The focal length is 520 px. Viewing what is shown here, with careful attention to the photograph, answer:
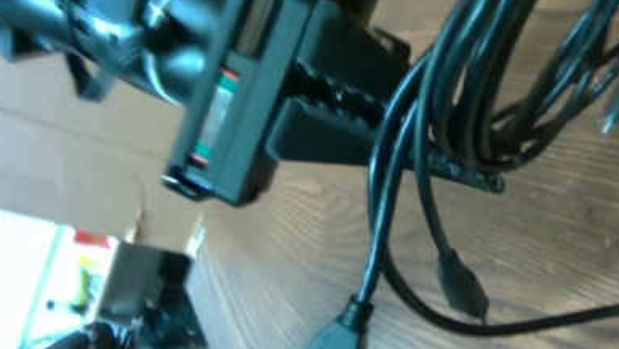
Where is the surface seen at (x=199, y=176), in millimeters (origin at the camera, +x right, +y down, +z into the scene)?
(-35, 1, 173)

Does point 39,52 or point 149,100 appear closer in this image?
point 39,52

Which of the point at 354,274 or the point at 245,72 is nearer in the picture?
the point at 245,72

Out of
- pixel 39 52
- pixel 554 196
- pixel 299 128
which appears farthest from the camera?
pixel 554 196

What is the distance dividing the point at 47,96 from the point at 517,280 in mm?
799

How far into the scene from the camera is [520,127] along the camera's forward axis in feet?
0.57

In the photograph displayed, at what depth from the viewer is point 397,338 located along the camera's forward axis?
1.153 ft

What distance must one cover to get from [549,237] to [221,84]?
184 millimetres

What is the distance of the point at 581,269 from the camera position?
0.757 feet

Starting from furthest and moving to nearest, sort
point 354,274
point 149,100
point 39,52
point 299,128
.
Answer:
point 149,100
point 354,274
point 39,52
point 299,128

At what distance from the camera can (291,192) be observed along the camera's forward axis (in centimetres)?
61.3

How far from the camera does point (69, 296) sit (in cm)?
348.0

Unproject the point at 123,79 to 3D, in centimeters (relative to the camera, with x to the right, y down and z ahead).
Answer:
(-6.5, -3.4, 19.6)

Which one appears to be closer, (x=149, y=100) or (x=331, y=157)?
(x=331, y=157)

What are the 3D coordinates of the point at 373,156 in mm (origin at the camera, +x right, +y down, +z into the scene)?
(20, -6, 155)

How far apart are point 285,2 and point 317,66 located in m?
0.02

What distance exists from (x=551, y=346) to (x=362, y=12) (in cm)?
17.7

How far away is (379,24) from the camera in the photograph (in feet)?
1.72

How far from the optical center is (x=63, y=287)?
345.7 cm

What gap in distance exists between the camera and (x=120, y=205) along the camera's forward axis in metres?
0.93

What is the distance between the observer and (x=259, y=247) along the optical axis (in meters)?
0.67

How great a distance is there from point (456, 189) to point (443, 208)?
0.054 ft

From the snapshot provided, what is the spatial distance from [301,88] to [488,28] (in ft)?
0.21
